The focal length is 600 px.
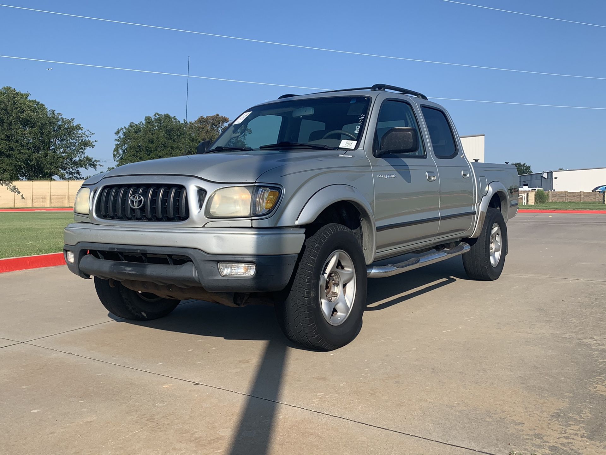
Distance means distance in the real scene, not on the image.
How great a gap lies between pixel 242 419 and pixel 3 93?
65186 mm

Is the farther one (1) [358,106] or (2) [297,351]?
(1) [358,106]

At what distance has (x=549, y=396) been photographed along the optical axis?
3.50 meters

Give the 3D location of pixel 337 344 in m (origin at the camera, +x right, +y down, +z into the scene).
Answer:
(0.25, 0.86, 4.39)

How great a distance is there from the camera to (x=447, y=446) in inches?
112

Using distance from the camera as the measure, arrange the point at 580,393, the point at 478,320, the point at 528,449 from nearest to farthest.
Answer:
the point at 528,449 → the point at 580,393 → the point at 478,320

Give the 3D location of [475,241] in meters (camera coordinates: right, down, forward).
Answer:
(2.07, 0.17, 7.19)

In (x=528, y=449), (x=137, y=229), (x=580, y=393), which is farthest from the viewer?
(x=137, y=229)

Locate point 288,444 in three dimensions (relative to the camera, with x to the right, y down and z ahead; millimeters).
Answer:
(-69, 1041, 2881)

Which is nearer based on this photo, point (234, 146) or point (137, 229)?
point (137, 229)

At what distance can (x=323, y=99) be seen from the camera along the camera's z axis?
18.9 ft

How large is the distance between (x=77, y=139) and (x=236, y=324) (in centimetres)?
6571

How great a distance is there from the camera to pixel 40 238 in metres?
13.5

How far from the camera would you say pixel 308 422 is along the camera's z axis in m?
3.15

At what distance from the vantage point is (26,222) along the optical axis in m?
21.7

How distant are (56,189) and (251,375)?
170 feet

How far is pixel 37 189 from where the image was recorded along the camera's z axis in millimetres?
51125

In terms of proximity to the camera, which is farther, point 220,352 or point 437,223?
point 437,223

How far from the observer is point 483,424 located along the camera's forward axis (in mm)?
3100

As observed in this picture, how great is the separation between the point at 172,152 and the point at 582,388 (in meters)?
61.9

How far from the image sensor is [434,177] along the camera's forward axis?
598 cm

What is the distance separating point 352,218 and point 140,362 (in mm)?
1994

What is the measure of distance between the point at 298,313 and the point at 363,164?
1463mm
